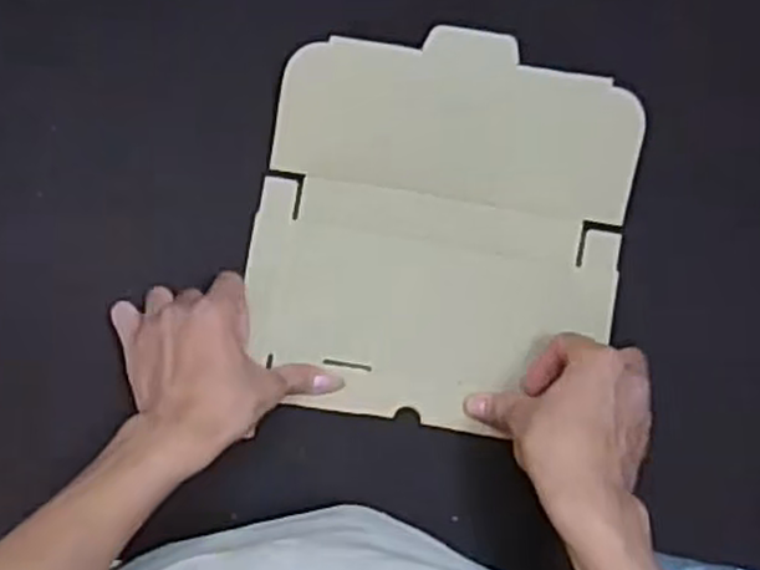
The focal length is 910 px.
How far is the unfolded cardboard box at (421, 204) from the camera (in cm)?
64.2
